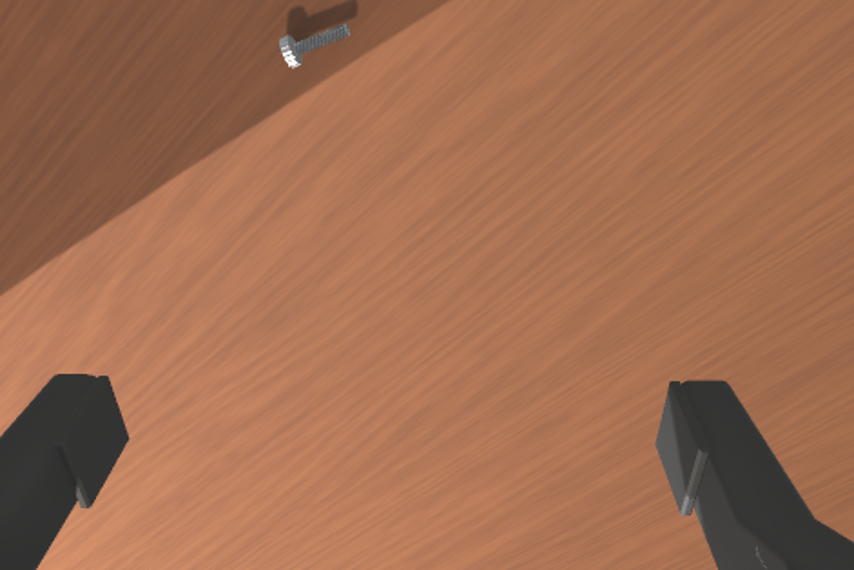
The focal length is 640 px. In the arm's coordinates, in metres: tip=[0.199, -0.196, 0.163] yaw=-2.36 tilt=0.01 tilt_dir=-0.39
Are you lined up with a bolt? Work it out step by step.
Bolt: at (309, 44)
Going straight down, the gripper lands at: (425, 106)
Gap right in the picture ~ -0.045 m
Gap up in the picture ~ 0.027 m
Picture right, in the arm's axes = (cos(yaw), sin(yaw)) = (cos(-2.36), sin(-2.36)) = (-0.710, -0.704)
Picture up, in the arm's axes = (-sin(yaw), cos(yaw)) = (0.704, -0.710)
Move = gap right * picture right + gap up * picture up = -0.045 * (-0.710, -0.704) + 0.027 * (0.704, -0.710) = (0.051, 0.013) m
Target = tip + move = (0.199, -0.196) + (0.051, 0.013) = (0.250, -0.183) m
Distance to move = sqrt(0.051**2 + 0.013**2) = 0.053 m
Lined up (within 0.02 m)? 0.053 >= 0.02, so no
